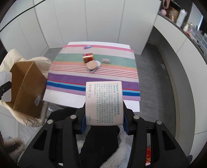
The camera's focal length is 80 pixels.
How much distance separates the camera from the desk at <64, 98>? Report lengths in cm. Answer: 38.2 cm
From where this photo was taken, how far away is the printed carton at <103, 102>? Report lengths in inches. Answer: 3.4 in
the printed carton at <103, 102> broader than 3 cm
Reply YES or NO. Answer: YES
